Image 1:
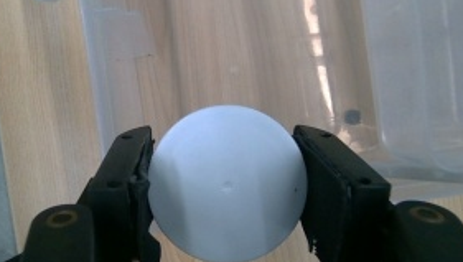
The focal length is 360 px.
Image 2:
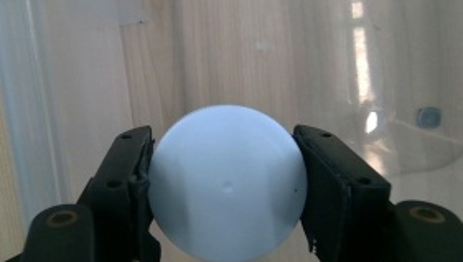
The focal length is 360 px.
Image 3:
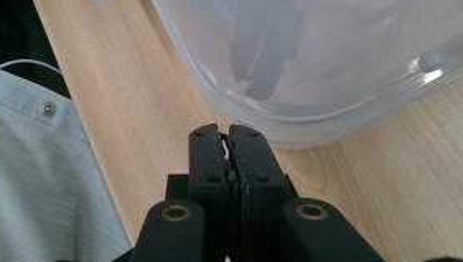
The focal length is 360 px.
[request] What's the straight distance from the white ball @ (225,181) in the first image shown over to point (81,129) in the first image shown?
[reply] approx. 18.4 cm
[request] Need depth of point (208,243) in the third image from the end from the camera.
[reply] approx. 8.8 cm
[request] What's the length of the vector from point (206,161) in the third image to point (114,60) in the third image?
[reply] approx. 17.5 cm
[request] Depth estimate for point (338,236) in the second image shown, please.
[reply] approx. 7.6 cm
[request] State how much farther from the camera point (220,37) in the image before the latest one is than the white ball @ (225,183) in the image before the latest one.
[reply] approx. 8.8 cm
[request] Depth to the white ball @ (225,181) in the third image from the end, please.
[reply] approx. 8.8 cm
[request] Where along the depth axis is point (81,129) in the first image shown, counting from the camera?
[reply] approx. 24.0 cm
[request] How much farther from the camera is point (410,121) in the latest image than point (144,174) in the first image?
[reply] 12.0 cm
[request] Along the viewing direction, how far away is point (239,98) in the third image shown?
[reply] approx. 21.7 cm
